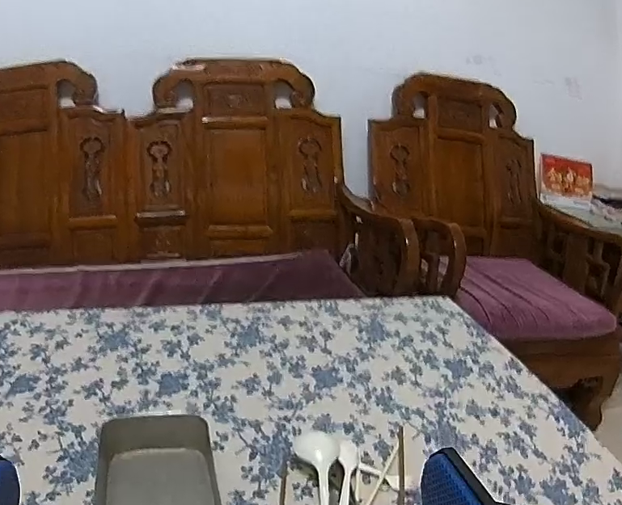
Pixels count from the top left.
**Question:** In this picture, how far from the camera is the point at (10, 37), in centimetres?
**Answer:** Approximately 135.4 cm.

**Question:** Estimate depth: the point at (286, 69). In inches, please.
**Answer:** Approximately 62.6 in.

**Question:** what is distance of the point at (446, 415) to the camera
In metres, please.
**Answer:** Approximately 0.668 m.

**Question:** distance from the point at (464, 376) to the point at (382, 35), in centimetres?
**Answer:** Approximately 130.9 cm.

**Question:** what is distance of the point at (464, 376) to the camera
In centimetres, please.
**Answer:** Approximately 77.5 cm.

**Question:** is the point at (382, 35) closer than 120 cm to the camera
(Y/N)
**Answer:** N.

